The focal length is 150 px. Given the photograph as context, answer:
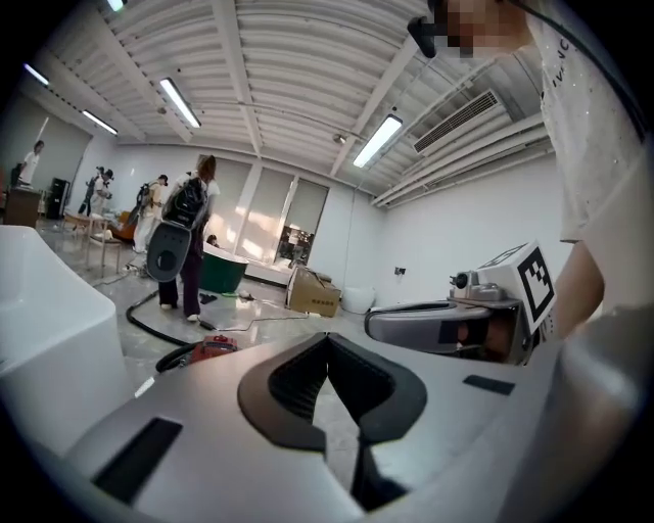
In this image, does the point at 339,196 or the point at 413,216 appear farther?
the point at 339,196

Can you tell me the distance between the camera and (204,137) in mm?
2514

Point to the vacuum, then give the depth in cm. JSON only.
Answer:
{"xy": [213, 348], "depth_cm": 45.4}

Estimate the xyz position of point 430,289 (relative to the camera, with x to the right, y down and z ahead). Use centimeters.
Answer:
(152.8, 43.8, 196.4)

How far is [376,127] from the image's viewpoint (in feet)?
5.747

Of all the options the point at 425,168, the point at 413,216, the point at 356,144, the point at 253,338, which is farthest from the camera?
the point at 413,216

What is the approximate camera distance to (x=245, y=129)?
2.306 metres

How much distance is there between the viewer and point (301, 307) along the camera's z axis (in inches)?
90.06

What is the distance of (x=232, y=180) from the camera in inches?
120.60

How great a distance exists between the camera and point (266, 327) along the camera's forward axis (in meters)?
1.543

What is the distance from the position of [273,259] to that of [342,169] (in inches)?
100.81

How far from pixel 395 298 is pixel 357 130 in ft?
9.154

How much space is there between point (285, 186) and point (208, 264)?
244.9 cm

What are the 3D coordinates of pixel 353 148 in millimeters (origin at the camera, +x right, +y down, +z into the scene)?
(499, -1997, 2402)

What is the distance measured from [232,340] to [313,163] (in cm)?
353.7

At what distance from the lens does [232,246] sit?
313.7 cm

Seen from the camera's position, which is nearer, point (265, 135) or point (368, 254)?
point (265, 135)

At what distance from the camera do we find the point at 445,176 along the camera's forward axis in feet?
6.151
